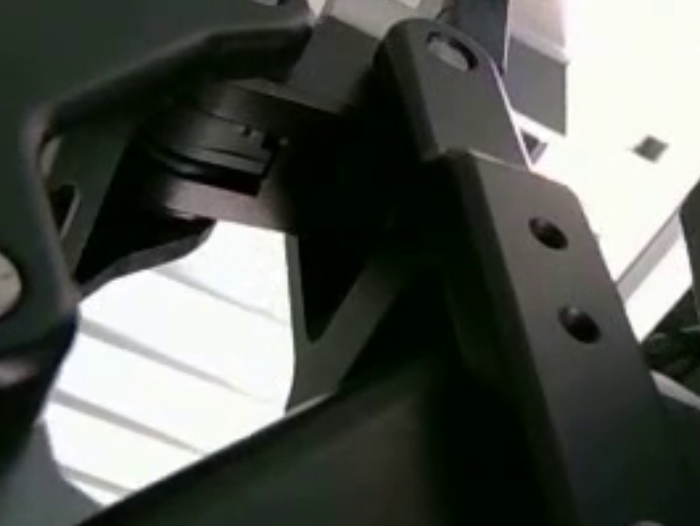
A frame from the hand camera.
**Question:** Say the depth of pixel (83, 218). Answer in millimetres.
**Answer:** The camera is 96 millimetres from pixel (83, 218).

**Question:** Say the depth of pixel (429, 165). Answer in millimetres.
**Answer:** The camera is 99 millimetres from pixel (429, 165).

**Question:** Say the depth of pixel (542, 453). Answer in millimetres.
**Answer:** The camera is 72 millimetres from pixel (542, 453).

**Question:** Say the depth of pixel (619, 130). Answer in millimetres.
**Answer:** The camera is 303 millimetres from pixel (619, 130).

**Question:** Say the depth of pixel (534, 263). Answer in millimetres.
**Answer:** The camera is 87 millimetres from pixel (534, 263).

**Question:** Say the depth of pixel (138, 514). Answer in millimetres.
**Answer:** The camera is 67 millimetres from pixel (138, 514).

